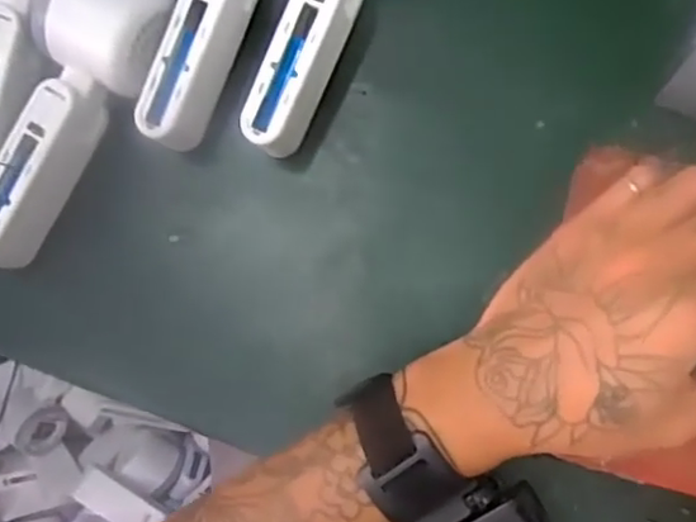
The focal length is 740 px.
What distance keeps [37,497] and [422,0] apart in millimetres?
660

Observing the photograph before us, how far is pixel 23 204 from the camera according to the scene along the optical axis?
14.76 inches

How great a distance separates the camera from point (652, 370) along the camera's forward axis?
0.268 metres

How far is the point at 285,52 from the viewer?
0.364 m

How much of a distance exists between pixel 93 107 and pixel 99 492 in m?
0.491

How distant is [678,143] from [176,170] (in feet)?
0.862

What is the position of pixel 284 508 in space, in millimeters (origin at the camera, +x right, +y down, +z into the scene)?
(-26, 105, 307)

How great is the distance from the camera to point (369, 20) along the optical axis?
39.7cm

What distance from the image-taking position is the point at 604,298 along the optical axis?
276 mm

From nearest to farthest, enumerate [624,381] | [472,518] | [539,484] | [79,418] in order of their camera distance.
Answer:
[624,381] → [472,518] → [539,484] → [79,418]

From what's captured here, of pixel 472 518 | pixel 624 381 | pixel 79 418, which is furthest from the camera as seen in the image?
pixel 79 418

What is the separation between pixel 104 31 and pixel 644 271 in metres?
0.283

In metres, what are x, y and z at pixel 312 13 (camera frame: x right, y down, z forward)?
(-0.017, -0.119, 0.362)

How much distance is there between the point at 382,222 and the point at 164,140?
11.8 cm

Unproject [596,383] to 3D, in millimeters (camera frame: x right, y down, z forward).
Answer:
(95, 47, 275)

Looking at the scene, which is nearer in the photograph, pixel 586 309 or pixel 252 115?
pixel 586 309

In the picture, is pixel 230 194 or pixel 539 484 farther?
pixel 230 194

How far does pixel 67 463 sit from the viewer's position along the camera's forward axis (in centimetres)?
78.4

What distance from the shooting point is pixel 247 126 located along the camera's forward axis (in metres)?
0.361

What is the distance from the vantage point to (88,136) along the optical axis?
0.394 meters

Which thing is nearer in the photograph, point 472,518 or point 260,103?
point 472,518

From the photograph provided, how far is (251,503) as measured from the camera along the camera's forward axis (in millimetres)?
312

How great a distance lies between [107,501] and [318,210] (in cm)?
50.2
